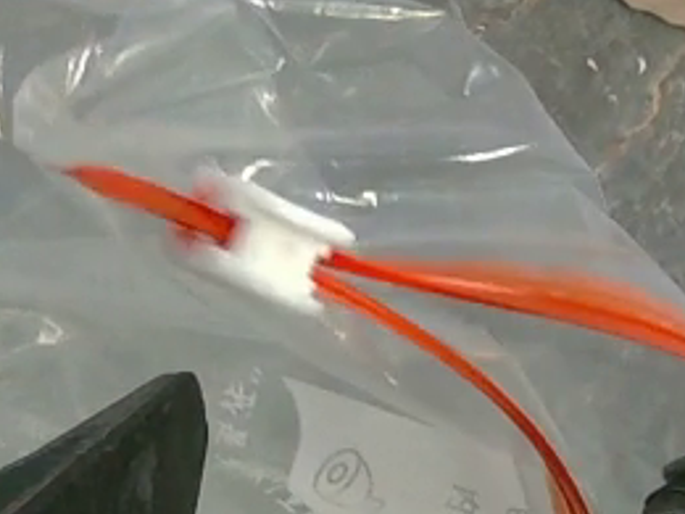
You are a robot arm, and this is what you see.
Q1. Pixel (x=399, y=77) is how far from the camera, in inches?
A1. 18.5 in

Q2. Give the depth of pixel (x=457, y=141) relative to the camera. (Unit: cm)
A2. 48.9 cm

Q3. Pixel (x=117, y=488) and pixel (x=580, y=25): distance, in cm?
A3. 49.5 cm

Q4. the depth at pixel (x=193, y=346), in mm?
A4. 389 mm

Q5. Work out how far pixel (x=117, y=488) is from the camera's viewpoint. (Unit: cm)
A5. 11.5 cm

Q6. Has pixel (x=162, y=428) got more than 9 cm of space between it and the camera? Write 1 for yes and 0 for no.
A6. 1

